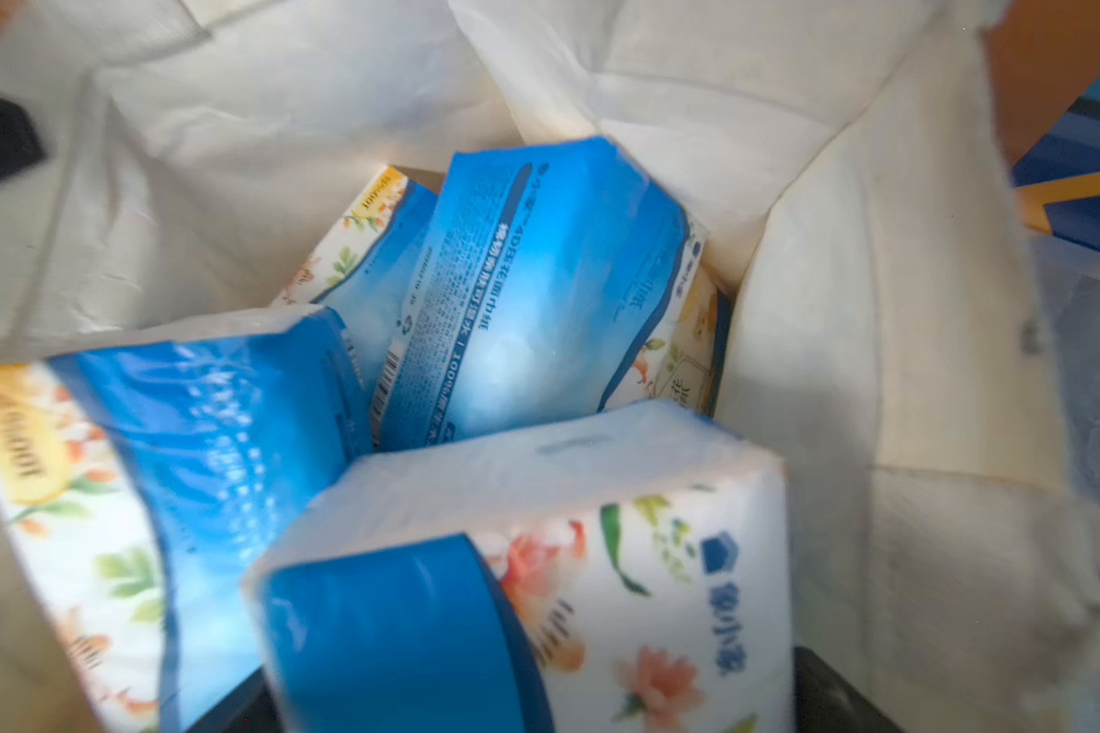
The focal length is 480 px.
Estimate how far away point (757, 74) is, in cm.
10.6
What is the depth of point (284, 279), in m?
0.24
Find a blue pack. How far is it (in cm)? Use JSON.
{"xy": [558, 262], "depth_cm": 15.0}
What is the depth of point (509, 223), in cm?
16.0
